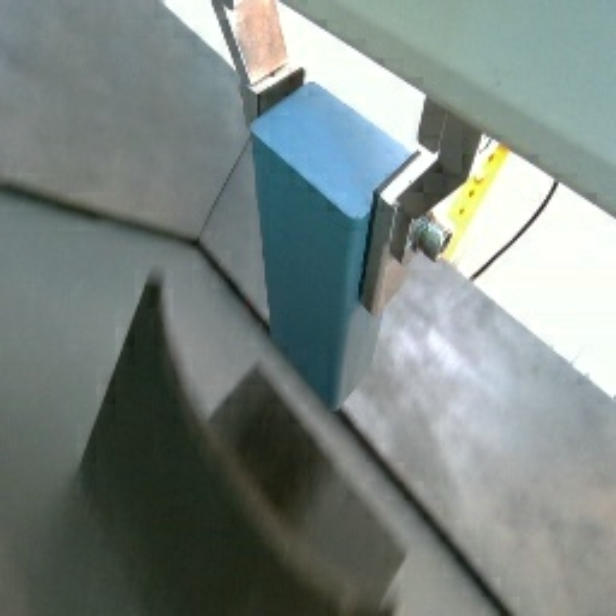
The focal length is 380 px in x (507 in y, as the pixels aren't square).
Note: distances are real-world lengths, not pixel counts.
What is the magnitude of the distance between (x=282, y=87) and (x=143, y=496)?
0.126m

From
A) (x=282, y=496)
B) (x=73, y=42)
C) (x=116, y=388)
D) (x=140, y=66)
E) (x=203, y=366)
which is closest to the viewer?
(x=116, y=388)

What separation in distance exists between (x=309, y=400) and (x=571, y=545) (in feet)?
0.741

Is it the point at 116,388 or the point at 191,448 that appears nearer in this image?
the point at 191,448

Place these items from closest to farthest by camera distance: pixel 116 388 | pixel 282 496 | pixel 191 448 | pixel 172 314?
pixel 191 448 → pixel 116 388 → pixel 282 496 → pixel 172 314

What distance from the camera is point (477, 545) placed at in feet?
0.965

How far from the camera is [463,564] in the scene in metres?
0.295

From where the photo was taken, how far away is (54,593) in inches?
4.98

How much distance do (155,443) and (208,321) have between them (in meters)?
0.201

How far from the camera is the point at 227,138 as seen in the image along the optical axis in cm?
50.0

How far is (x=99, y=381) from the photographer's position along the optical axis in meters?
0.206

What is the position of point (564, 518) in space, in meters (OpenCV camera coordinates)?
(0.214, 0.127, 0.304)

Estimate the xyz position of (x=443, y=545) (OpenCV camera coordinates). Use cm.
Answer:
(11.5, 14.1, 30.1)

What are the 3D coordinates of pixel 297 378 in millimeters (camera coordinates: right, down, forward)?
(-3, 49, 361)

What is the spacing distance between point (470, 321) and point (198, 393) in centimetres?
28.6

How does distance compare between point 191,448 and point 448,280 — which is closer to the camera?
point 191,448

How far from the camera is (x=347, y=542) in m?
0.195

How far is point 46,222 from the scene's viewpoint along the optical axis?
290 millimetres

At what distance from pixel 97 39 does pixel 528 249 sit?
1.724ft

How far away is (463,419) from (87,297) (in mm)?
316

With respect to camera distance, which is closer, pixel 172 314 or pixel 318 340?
pixel 318 340

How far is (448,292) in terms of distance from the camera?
41.1 centimetres

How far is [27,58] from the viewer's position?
0.297 m
